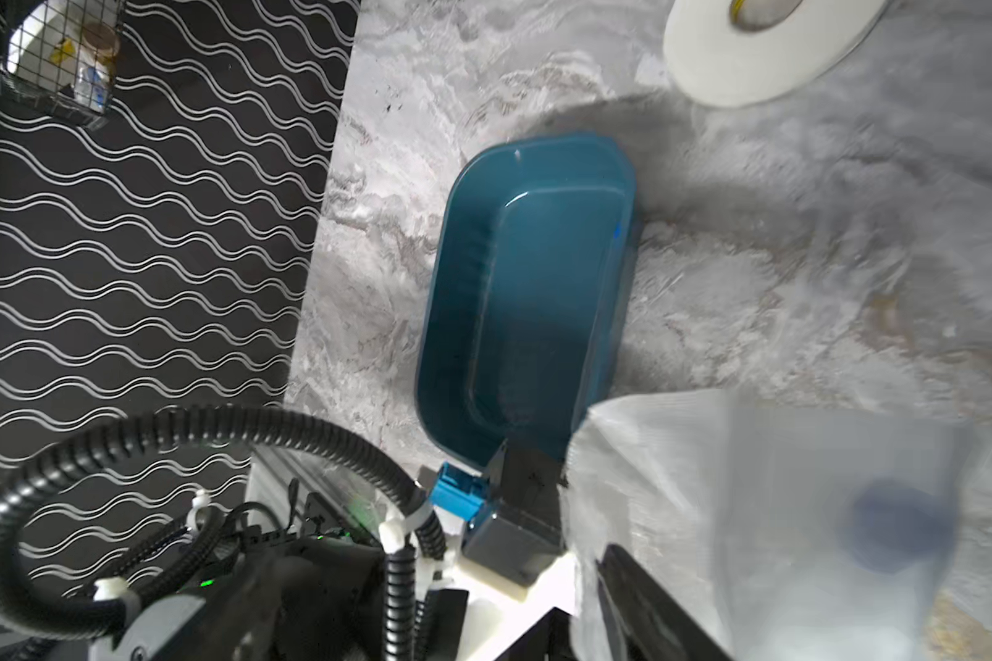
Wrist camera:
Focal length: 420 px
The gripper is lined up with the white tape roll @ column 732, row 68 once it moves 0.20 m right and 0.11 m up.
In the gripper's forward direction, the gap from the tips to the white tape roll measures 0.27 m.
